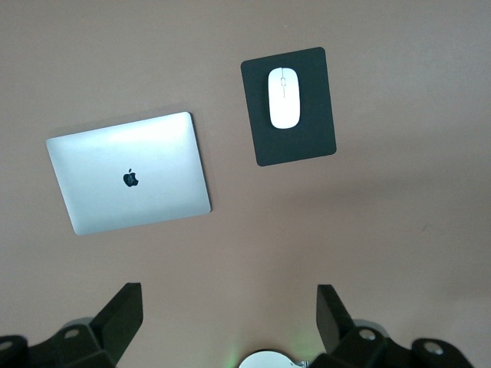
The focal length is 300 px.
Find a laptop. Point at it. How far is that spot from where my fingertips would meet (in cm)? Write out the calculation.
Where the fingertips would meet: at (229, 299), depth ≈ 16.4 cm
Laptop: at (132, 174), depth ≈ 61.8 cm
Ahead = object depth - fingertip depth = 61.8 - 16.4 = 45.4 cm
Right of the fingertips ≈ -23.0 cm
Down from the fingertips ≈ -8.9 cm
Distance = √(ahead² + right² + down²) = √(45.4² + (-23.0)² + (-8.9)²) = 51.7 cm
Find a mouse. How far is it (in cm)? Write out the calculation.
Position in the image: (284, 91)
Edges: (282, 67), (286, 128)
Span in the image = √((286 - 282)² + (128 - 67)²) = 61 px
Real span ≈ 11.3 cm
Distance = focal length × real span / span in the image = 300 × 11.3 / 61 = 55.6 cm
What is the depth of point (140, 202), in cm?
63.1
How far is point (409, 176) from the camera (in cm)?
61.9
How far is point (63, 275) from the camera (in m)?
0.676
